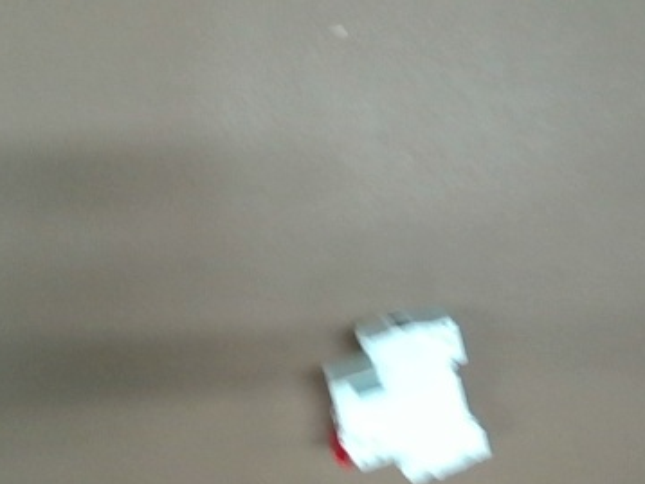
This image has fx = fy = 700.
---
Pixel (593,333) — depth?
around 37.3 cm

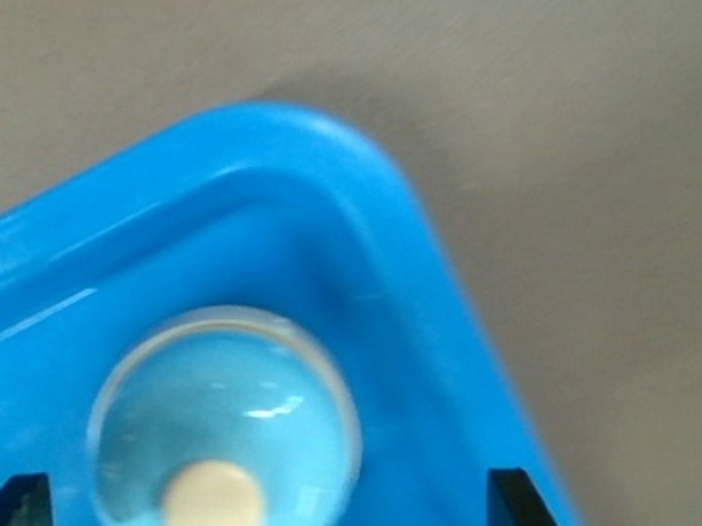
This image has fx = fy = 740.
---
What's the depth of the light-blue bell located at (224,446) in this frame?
around 15.5 cm

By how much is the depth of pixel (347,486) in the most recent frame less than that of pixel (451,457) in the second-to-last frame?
16.2 cm

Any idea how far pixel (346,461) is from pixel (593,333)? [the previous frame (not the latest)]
around 15.2 cm

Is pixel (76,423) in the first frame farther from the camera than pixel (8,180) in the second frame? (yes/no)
yes

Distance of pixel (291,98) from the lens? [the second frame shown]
around 18.4 cm

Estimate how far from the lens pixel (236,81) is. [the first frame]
around 33.9 cm

